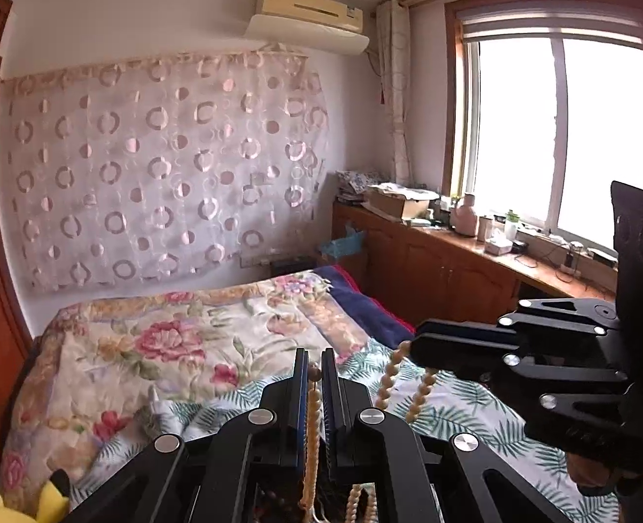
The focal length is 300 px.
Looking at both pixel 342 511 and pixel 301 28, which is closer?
pixel 342 511

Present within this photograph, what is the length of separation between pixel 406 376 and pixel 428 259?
1184mm

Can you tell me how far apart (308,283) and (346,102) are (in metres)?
1.503

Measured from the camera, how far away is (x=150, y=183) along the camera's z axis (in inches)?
64.33

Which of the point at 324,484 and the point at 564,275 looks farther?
the point at 564,275

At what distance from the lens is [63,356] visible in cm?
72.0

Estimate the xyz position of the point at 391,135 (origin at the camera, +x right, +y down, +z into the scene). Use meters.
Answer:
(0.519, -0.937, 2.052)

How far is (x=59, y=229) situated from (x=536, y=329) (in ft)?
7.189

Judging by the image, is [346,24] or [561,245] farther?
[346,24]

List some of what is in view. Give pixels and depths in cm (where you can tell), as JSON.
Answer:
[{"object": "low cabinet", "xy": [453, 273], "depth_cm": 147.0}, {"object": "floral quilt", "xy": [179, 341], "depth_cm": 98.4}, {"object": "pearl necklace", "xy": [312, 444]}]

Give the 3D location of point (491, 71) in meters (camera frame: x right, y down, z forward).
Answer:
(1.145, -1.300, 1.495)

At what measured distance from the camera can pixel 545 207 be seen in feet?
4.621

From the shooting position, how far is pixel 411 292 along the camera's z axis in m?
1.745

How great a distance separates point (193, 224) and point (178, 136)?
596 millimetres

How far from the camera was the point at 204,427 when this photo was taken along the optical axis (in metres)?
0.581

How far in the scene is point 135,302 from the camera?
1.174 m

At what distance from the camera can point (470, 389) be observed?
45.8cm

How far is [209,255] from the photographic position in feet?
6.547
